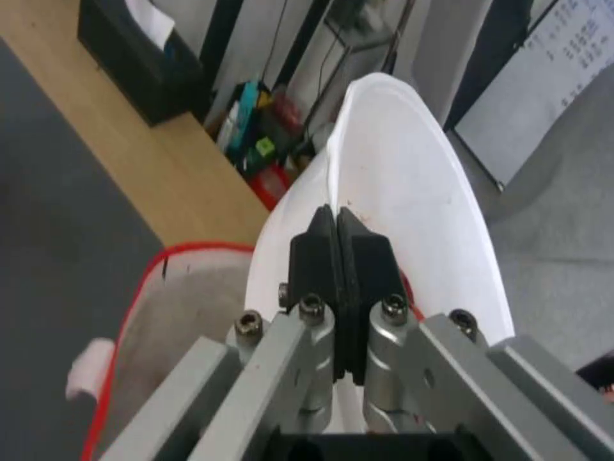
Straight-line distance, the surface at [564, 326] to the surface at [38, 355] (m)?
0.810m

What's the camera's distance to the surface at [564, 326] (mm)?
560mm

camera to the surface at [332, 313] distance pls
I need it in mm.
92mm

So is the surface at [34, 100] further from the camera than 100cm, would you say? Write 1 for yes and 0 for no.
0

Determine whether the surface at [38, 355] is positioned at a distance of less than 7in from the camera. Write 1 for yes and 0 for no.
0

